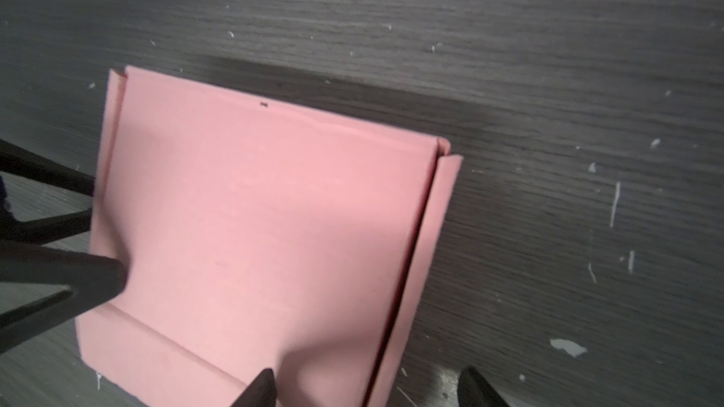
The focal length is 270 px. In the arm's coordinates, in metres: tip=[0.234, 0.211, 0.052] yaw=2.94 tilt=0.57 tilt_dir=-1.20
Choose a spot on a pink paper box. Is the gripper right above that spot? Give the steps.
Pink paper box: at (269, 210)
Where the gripper would land: (366, 381)
Error right in the picture ≈ -0.035 m
Error up in the picture ≈ 0.057 m
Picture right, in the arm's axes = (cos(yaw), sin(yaw)) = (cos(2.94), sin(2.94)) = (-0.980, 0.200)
Picture up, in the arm's axes = (-sin(yaw), cos(yaw)) = (-0.200, -0.980)
Move = error right * picture right + error up * picture up = -0.035 * (-0.980, 0.200) + 0.057 * (-0.200, -0.980) = (0.023, -0.063) m
Target = tip + move = (0.234, 0.211) + (0.023, -0.063) = (0.257, 0.148) m
Length of the move = sqrt(0.023^2 + (-0.063)^2) = 0.067 m
Lined up (within 0.02 m)? 0.067 >= 0.02, so no
